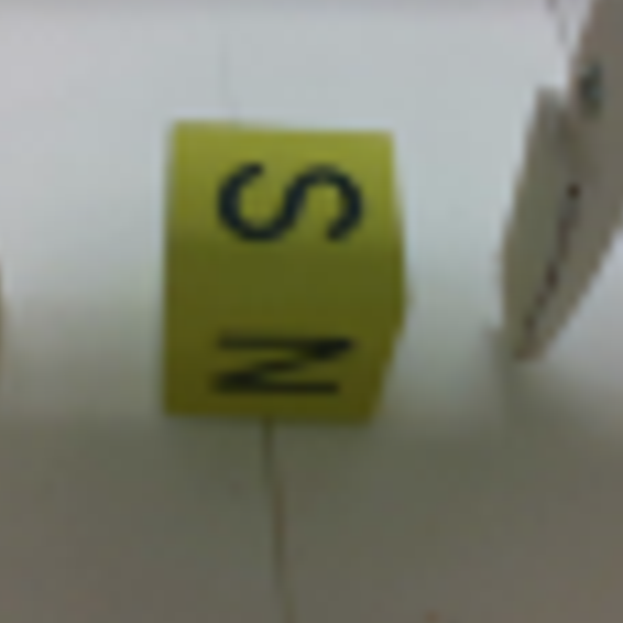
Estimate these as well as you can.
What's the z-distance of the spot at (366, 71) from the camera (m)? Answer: The camera is 0.222 metres from the spot at (366, 71).
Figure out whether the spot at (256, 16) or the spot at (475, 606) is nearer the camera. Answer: It's the spot at (475, 606).
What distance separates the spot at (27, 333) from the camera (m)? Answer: It's about 0.182 metres away.
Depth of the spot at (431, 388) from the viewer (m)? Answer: The camera is 0.186 metres from the spot at (431, 388).
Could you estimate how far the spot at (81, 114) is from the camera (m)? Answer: About 0.207 metres from the camera.
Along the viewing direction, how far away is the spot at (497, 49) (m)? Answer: 0.230 metres from the camera.
